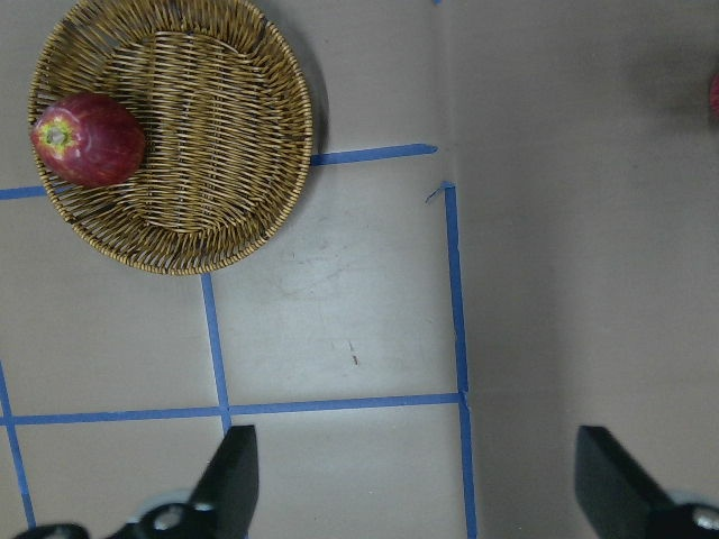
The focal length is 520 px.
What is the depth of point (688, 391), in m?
0.48
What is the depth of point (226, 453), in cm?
13.0
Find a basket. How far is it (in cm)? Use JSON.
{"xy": [206, 72], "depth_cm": 46.2}
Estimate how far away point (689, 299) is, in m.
0.47
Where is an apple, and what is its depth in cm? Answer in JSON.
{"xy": [88, 139], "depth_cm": 41.7}
